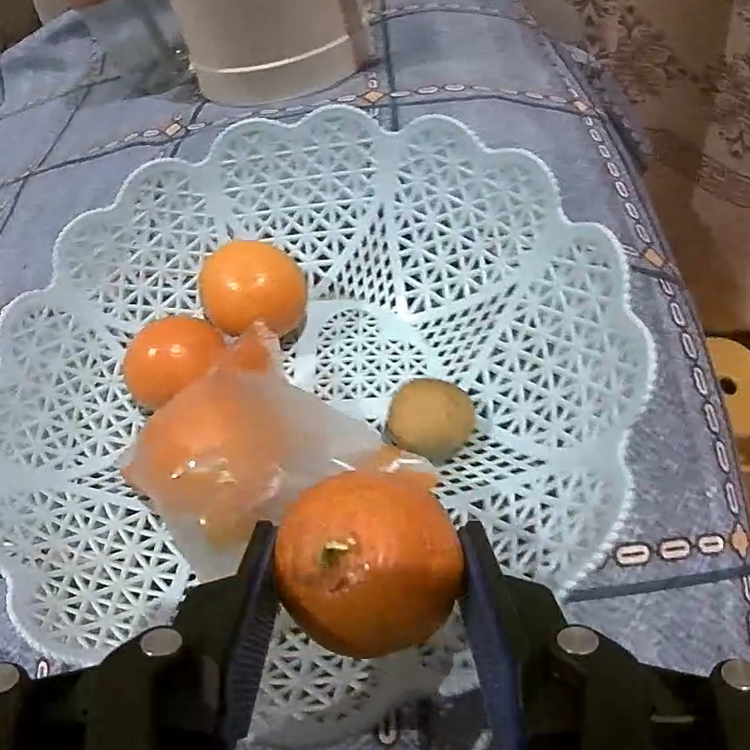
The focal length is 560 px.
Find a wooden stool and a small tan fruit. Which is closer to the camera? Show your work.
Wooden stool: at (740, 395), depth ≈ 77.2 cm
Small tan fruit: at (431, 420), depth ≈ 16.7 cm
Comparison: 16.7 < 77.2
Closer to the camera: small tan fruit
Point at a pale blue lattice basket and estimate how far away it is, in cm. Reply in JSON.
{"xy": [461, 188], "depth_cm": 19.4}
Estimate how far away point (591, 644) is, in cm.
7.4
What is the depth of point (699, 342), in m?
0.201
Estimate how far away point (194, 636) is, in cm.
7.9
